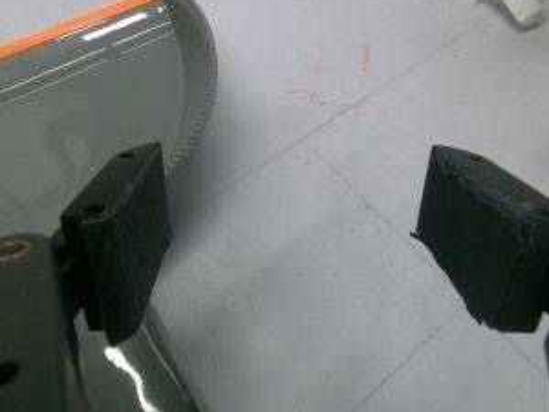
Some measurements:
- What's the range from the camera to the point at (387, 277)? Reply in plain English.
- The point at (387, 277) sits 14.9 centimeters from the camera.
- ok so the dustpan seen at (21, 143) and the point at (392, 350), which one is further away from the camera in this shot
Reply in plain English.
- When the dustpan seen at (21, 143) and the point at (392, 350) are compared by camera distance, the farther is the dustpan seen at (21, 143).
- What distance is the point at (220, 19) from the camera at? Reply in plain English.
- The estimated depth of the point at (220, 19) from the camera is 21.8 centimeters.
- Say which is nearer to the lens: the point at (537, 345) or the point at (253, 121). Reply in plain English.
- In this photo, of the point at (537, 345) and the point at (253, 121), the one closer to the camera is the point at (537, 345).
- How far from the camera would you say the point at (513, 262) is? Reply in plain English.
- The point at (513, 262) is at a depth of 7.6 centimeters.
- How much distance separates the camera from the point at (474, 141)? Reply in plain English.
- The point at (474, 141) appears at a camera distance of 17.7 centimeters.
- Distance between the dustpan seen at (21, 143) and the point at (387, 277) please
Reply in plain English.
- Going straight from the dustpan seen at (21, 143) to the point at (387, 277) covers 16.9 centimeters.
